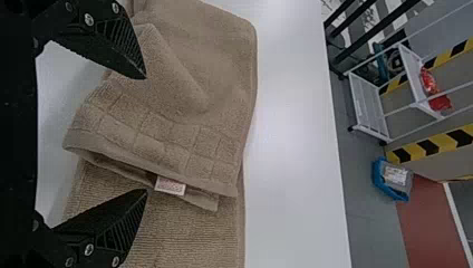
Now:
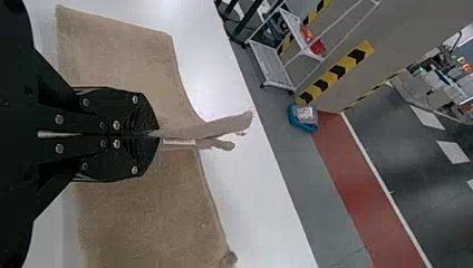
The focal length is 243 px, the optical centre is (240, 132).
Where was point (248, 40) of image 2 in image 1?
[348, 72]
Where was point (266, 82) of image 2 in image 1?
[356, 125]
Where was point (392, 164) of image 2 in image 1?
out of view
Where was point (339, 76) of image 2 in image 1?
[460, 144]
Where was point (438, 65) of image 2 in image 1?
out of view
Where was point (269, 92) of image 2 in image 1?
[356, 137]
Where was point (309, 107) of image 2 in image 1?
[403, 170]
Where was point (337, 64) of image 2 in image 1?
[461, 129]
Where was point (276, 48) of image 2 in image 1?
[378, 86]
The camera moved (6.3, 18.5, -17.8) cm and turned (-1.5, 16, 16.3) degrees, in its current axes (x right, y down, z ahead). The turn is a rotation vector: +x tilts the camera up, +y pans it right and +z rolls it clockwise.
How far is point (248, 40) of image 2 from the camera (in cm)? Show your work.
Same point in image 1: (348, 72)
Lens distortion: small
Without the rotation = (348, 72) rotated by (1.5, -16, -16.3) degrees = (255, 53)
Parallax in y = 53 - 40 = 13 px
Pixels from centre = 53 - 132 = -79 px
Depth = (focal length * move down - pixels from centre * move ahead) / parallax = (243 * 18.5 - (-79) * (-17.8)) / 13 = (4495.5 - 1406.2) / 13 = 3089.3 / 13 = 237.6 cm
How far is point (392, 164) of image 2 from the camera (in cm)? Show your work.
Same point in image 1: out of view, so can't triangulate
Depth: about 304.3 cm
